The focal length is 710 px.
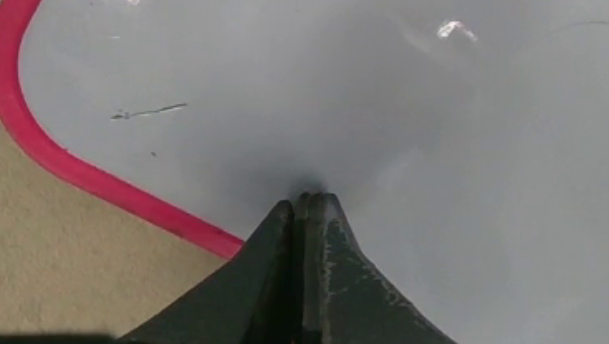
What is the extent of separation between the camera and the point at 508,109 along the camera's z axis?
0.144 metres

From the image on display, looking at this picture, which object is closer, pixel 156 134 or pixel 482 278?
pixel 156 134

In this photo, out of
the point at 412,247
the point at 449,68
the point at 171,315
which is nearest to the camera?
the point at 171,315

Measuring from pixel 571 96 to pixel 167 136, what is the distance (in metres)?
0.083

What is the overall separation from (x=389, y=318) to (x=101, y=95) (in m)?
0.080

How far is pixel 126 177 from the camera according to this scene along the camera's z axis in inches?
5.94

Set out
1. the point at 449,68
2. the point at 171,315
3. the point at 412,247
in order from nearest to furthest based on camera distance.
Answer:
the point at 171,315 → the point at 449,68 → the point at 412,247

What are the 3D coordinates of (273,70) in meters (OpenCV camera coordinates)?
(-0.006, -0.020, 0.139)

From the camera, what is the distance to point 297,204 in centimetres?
14.5

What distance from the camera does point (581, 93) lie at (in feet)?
0.465

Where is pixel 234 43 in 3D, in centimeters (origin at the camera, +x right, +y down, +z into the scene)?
(-1.3, -2.5, 13.6)

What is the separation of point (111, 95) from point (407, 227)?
2.71 inches

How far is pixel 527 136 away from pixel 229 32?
0.065 metres

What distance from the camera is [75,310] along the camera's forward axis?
170mm

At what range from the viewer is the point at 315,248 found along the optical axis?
0.115 meters

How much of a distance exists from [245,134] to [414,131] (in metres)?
0.035

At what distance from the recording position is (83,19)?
0.133 metres

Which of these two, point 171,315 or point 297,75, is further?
point 297,75

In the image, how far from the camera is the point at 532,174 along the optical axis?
0.497 ft

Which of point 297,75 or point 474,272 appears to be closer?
point 297,75

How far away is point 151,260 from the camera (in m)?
0.163

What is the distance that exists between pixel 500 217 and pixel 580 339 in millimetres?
44

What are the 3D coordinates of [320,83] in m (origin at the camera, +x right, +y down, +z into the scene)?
(0.003, -0.018, 0.140)
